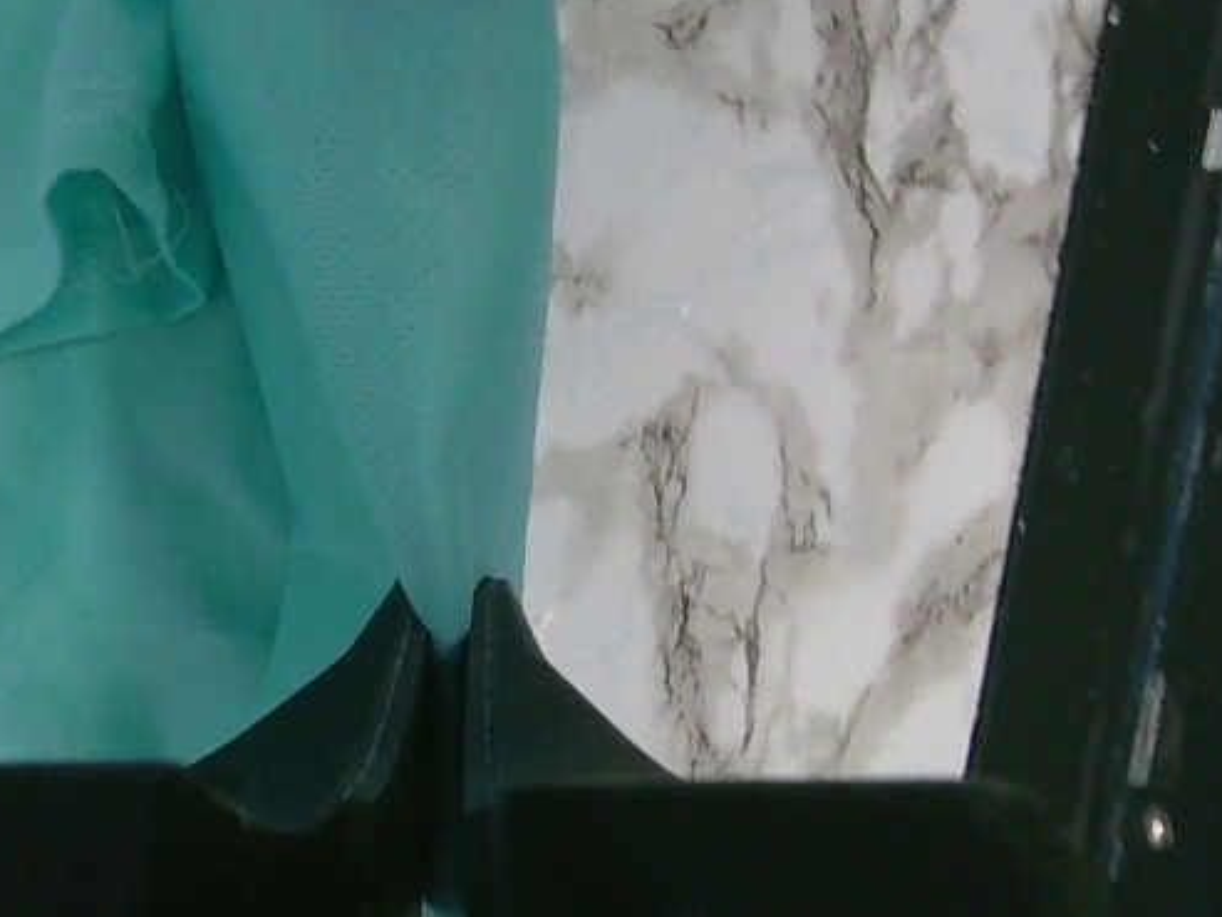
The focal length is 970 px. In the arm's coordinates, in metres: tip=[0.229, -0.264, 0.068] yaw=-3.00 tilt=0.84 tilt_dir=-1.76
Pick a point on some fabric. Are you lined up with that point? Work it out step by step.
Fabric: pixel (127, 192)
Going straight down, the gripper lands at: (381, 547)
Error right in the image ≈ -0.046 m
Error up in the image ≈ 0.066 m
Image right, in the arm's axes = (cos(yaw), sin(yaw)) = (cos(-3.00), sin(-3.00)) = (-0.990, -0.141)
Image up, in the arm's axes = (-sin(yaw), cos(yaw)) = (0.141, -0.990)
Move = error right × image right + error up × image up = -0.046 × (-0.990, -0.141) + 0.066 × (0.141, -0.990) = (0.055, -0.059) m
New position = tip + move = (0.229, -0.264) + (0.055, -0.059) = (0.284, -0.323) m
Length of the move = √(0.055² + (-0.059)²) = 0.081 m
Lined up (within 0.02 m)? 0.081 ≥ 0.02, so no
